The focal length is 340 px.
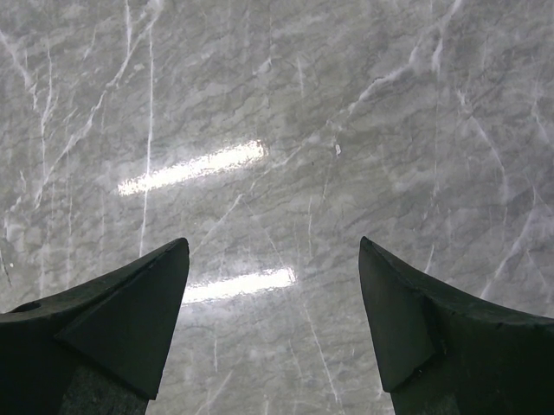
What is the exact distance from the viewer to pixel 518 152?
0.758ft

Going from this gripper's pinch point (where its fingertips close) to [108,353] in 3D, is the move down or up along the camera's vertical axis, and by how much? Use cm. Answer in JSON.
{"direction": "down", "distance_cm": 1.8}

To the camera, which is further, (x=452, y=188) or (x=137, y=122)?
(x=137, y=122)

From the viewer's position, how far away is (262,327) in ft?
0.932

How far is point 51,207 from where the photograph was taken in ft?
1.016

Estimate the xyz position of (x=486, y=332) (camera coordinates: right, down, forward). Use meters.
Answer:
(0.033, 0.020, 0.054)

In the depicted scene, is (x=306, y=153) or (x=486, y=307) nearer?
(x=486, y=307)

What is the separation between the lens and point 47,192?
1.012 ft

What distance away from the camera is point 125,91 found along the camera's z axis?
281 mm

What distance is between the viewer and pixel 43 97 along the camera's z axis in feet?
0.973

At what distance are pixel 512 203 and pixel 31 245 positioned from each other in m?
0.409

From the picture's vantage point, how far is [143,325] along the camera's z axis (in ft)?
0.336

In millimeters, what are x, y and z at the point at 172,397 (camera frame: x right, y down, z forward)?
(-102, 177, 311)

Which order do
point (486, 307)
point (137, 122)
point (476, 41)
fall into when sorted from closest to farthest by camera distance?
point (486, 307)
point (476, 41)
point (137, 122)

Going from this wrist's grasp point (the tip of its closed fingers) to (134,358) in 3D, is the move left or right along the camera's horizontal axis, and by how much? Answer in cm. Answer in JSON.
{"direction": "left", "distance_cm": 3.7}

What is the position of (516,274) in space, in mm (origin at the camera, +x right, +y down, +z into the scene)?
(167, 49, 241)

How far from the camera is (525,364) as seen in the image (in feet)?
0.164

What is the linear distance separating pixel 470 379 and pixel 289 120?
8.70 inches

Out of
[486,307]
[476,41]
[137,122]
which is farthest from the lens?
[137,122]

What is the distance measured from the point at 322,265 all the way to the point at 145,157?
0.171 meters

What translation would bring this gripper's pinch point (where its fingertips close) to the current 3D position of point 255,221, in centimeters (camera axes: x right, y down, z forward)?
(-1.7, -0.6, 12.4)

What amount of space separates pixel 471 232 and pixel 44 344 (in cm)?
25.5

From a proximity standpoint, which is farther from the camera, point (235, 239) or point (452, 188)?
point (235, 239)

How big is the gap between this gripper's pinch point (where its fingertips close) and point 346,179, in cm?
12.5

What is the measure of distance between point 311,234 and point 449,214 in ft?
0.335

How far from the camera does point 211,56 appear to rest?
0.263 metres

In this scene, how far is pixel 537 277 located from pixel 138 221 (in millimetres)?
313
